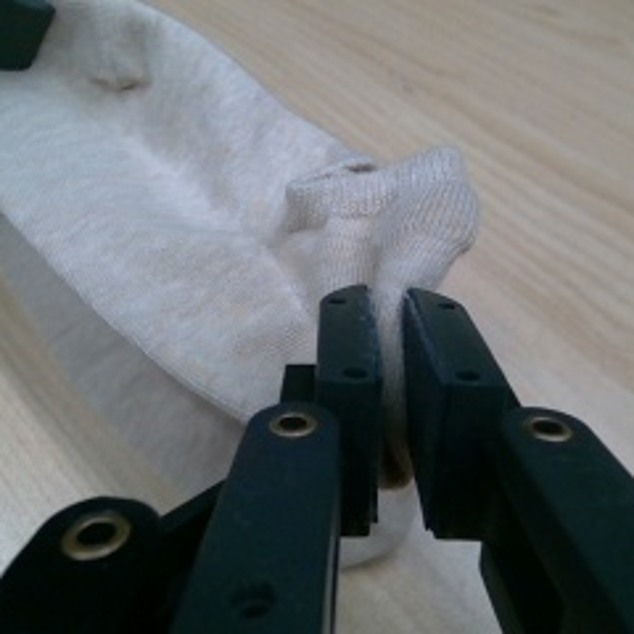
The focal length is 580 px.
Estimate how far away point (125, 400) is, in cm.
13.4
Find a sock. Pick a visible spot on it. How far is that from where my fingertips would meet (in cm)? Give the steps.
Where the fingertips would meet: at (385, 350), depth: about 11.2 cm
Sock: at (178, 212), depth: about 13.6 cm
Forward = object depth - fingertip depth = 13.6 - 11.2 = 2.4 cm
Right of the fingertips: about -4.7 cm
Down from the fingertips: about -3.1 cm
Straight-line distance = sqrt(forward^2 + right^2 + down^2) = sqrt(2.4^2 + (-4.7)^2 + (-3.1)^2) = 6.1 cm
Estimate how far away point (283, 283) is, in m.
0.114
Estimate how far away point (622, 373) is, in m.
0.168
